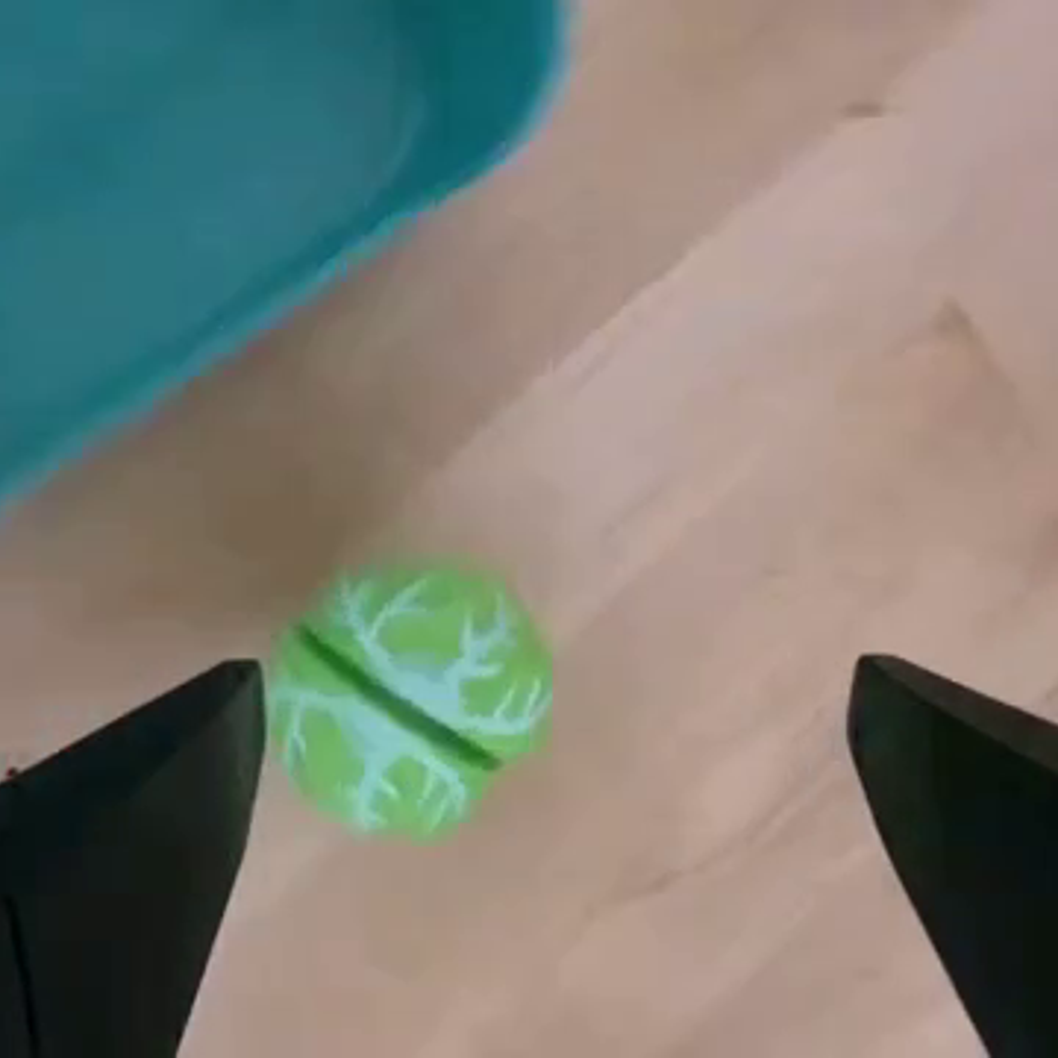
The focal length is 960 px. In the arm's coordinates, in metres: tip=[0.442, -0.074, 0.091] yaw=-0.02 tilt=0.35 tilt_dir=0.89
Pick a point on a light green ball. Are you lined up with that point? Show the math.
Light green ball: at (407, 697)
Going straight down, the gripper lands at: (454, 616)
Offset right in the image ≈ -0.008 m
Offset up in the image ≈ -0.014 m
Image right, in the arm's axes = (cos(yaw), sin(yaw)) = (cos(-0.02), sin(-0.02)) = (1.000, -0.020)
Image up, in the arm's axes = (-sin(yaw), cos(yaw)) = (0.020, 1.000)
Move = offset right * image right + offset up * image up = -0.008 * (1.000, -0.020) + (-0.014) * (0.020, 1.000) = (-0.008, -0.014) m
Target = tip + move = (0.442, -0.074) + (-0.008, -0.014) = (0.434, -0.088) m
Distance to move = sqrt((-0.008)^2 + (-0.014)^2) = 0.016 m
Lined up (within 0.02 m)? 0.016 < 0.02, so yes
